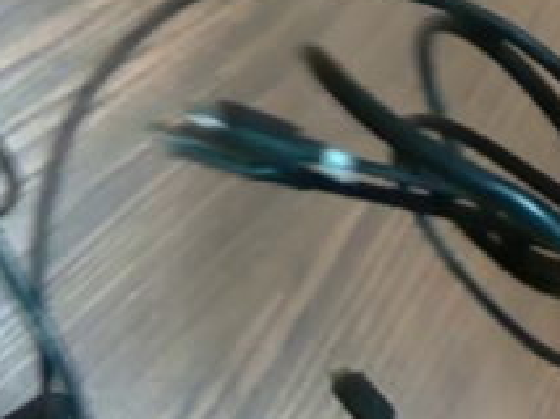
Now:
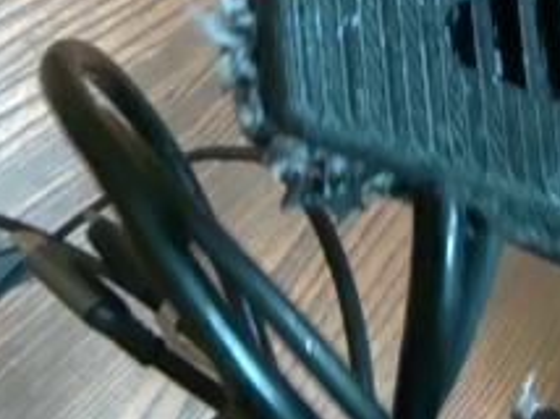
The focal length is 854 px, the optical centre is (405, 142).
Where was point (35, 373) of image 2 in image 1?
[152, 306]
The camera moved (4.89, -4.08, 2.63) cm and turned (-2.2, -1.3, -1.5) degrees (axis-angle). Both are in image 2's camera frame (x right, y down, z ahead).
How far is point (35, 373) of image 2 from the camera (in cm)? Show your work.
In image 1: (152, 306)
Lens distortion: small
Corrected for the turn = (152, 306) rotated by (2.2, 1.3, 1.5) degrees = (171, 265)
Parallax in x = 171 - 35 = 136 px
Pixels from centre = 171 - 405 = -234 px
Depth = (focal length · move right - pixels from centre · move ahead) / parallax = (854 · 4.89 - (-234) · 2.63) / 136 = (4176.06 - (-615.42)) / 136 = 4791.48 / 136 = 35.2 cm
